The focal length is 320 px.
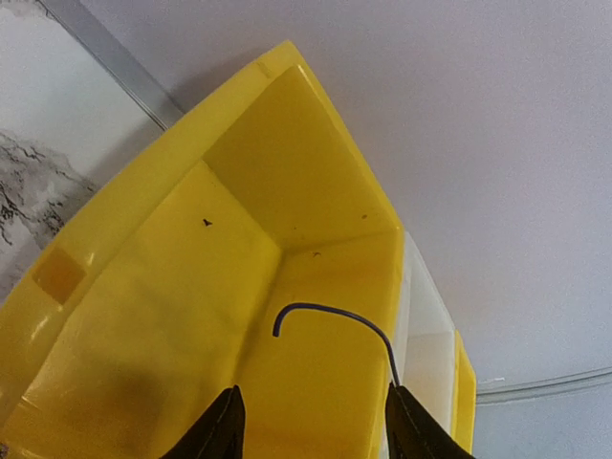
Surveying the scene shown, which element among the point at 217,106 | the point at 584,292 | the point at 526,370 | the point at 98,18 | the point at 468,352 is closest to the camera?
the point at 217,106

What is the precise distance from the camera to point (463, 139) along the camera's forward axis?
0.161 m

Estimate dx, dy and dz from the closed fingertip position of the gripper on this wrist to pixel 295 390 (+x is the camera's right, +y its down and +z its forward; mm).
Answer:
(-9, 15, 38)

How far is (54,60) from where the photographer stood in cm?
10.1

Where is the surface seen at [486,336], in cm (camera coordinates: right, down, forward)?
(21.6, 12.4, 34.9)

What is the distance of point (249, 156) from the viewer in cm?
15.7

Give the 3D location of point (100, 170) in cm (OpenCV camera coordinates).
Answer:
(-9.2, -2.8, 11.9)

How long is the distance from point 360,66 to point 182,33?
95 millimetres

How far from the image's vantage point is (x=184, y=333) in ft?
0.440

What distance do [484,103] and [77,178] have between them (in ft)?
0.637

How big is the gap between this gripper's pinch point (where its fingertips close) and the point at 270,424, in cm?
4.6

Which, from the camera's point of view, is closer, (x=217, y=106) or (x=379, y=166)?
(x=217, y=106)

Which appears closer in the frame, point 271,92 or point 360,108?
point 271,92

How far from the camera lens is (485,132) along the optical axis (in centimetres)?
15.4

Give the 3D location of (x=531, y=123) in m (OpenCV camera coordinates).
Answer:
(0.119, -0.061, 0.141)

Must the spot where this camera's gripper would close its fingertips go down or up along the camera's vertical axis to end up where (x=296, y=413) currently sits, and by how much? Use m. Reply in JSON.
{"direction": "down", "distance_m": 0.022}

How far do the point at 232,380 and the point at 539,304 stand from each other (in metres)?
0.307

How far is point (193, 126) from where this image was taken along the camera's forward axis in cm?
7.0

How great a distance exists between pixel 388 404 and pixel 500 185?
0.154 metres

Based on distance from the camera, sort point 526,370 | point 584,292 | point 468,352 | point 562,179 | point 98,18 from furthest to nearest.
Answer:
point 526,370
point 468,352
point 584,292
point 562,179
point 98,18

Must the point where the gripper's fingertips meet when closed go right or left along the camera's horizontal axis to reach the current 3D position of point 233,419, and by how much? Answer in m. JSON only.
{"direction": "left", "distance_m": 0.024}

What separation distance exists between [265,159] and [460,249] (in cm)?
16.5

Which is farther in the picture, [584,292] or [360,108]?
[584,292]

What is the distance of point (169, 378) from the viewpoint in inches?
4.78

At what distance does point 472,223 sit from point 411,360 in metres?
0.115

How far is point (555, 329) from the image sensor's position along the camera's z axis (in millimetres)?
315

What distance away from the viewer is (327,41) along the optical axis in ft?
0.441
